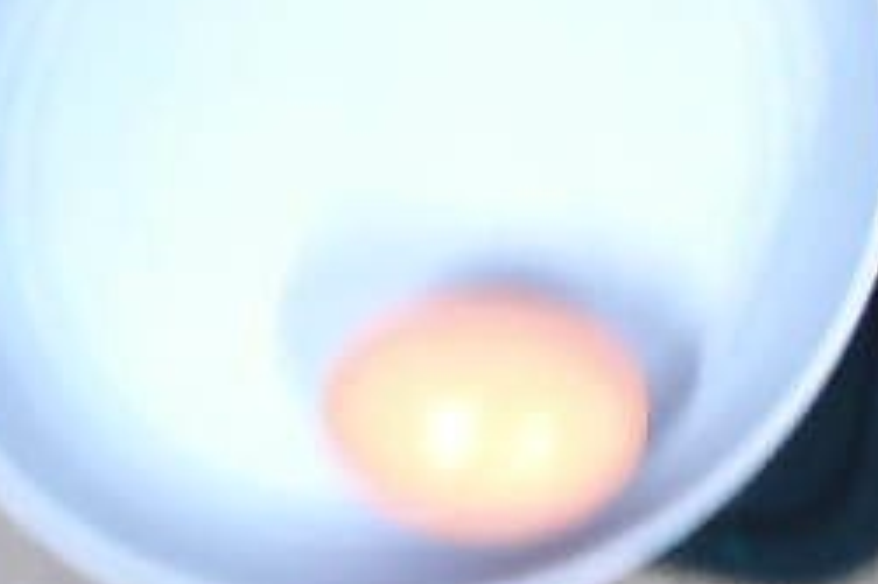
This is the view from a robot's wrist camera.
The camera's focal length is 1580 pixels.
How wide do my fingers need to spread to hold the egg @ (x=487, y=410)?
Around 0.058 m.

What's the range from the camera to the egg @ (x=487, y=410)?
Around 0.272 m.

